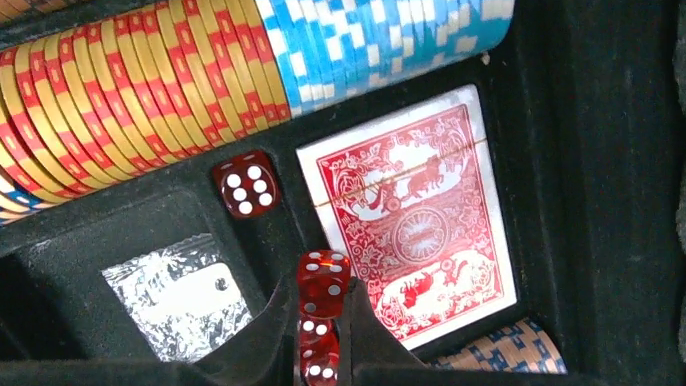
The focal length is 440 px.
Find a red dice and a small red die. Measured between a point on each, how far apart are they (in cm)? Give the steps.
Red dice: pixel (325, 265), depth ~ 13.6 cm
Small red die: pixel (243, 175), depth ~ 13.7 cm
Offset across the image ~ 3.8 cm
Depth offset = 13.7 - 13.6 = 0.1 cm
Distance = sqrt(offset across the image**2 + depth offset**2) = sqrt(3.8**2 + 0.1**2) = 3.8 cm
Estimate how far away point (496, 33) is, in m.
0.125
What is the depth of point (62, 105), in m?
0.099
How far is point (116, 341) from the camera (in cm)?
15.9
